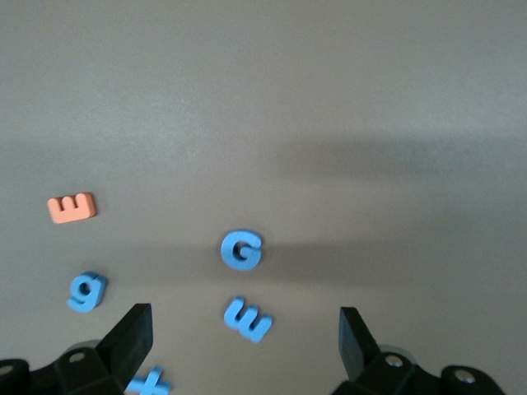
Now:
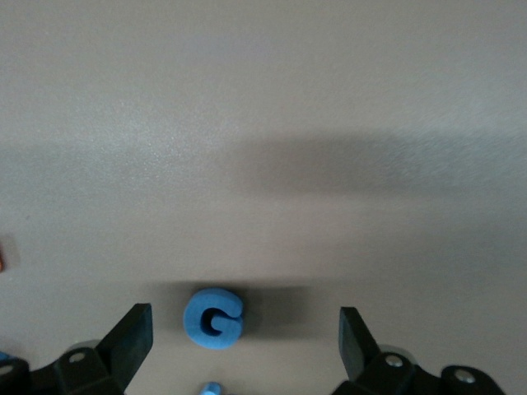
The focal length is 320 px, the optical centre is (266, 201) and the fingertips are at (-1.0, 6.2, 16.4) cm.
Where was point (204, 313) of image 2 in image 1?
[235, 245]
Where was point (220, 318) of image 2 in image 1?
[246, 249]
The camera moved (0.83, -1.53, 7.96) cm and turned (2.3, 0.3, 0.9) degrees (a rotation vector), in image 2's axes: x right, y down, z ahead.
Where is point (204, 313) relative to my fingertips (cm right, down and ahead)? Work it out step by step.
Same point in image 1: (235, 245)
Lens distortion: small
Without the rotation = (235, 245) rotated by (-2.3, -0.3, -0.9) degrees = (234, 259)
Disparity in y = 259 − 313 = -54 px
Pixels from centre = 259 − 201 = 58 px
Depth = (focal length × move down − pixels from centre × move ahead) / disparity = (320 × (-1.53) − 58 × 7.96) / (-54) = (-489.6 − 461.68) / (-54) = -951.28 / (-54) = 17.6 cm
Right of the camera = (x − centre x) × depth / focal length = (204 − 266) × 17.6 / 320 = -3.4 cm
Down from the camera = (y − centre y) × depth / focal length = (313 − 201) × 17.6 / 320 = 6.2 cm
From the fingertips = (right, down, depth) − fingertips = (-3.4, 6.2, 17.6) − (-1.0, 6.2, 16.4) = (-2.4, 0.0, 1.2) cm
Would the fingertips close on that exact spot? maybe
